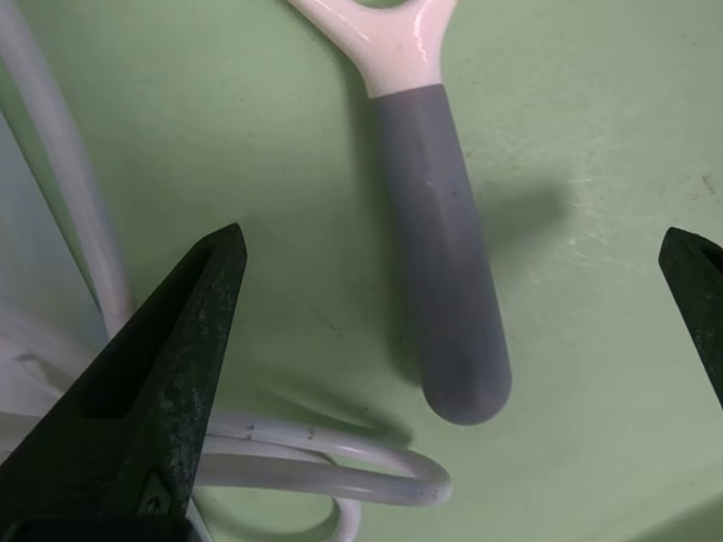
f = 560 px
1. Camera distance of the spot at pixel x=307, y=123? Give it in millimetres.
about 136 mm
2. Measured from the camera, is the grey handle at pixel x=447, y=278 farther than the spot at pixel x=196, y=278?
yep
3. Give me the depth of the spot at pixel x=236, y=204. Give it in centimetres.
about 14.1 cm
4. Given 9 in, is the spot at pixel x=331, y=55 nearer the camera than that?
yep
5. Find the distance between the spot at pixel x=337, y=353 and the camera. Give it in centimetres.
about 15.3 cm
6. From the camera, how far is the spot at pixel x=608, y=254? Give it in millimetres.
about 151 mm
